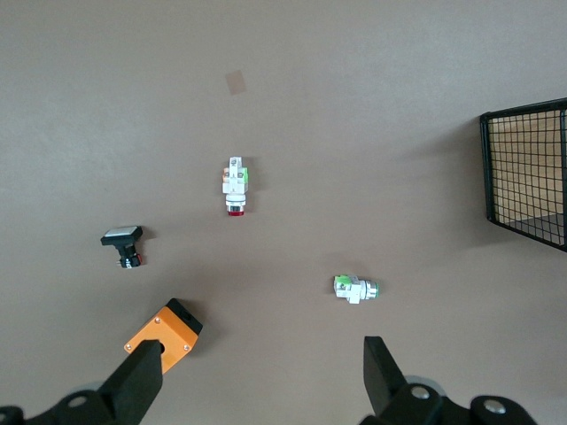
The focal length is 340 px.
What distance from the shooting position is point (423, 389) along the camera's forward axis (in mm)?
105

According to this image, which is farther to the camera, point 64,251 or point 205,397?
point 205,397

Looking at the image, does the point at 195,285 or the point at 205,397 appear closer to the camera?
the point at 195,285

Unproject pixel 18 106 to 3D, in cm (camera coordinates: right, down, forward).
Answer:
(-38.9, -15.9, 49.4)

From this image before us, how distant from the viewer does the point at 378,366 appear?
124 mm

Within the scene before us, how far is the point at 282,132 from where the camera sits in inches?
19.32

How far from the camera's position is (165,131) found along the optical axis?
49.5 cm

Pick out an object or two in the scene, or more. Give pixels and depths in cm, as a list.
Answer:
- orange box (163, 328): 48.9 cm

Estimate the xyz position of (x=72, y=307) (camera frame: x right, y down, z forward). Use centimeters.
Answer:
(-35.2, 15.0, 55.9)

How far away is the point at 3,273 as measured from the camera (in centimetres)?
55.0

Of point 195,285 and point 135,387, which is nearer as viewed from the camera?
point 135,387

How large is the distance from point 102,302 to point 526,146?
0.651 meters

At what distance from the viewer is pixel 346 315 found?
546 millimetres

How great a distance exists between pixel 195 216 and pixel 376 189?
0.273m

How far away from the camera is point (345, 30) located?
0.460 meters

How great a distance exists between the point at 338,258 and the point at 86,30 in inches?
19.02

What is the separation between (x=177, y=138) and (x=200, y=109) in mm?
54

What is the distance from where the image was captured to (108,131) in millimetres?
498
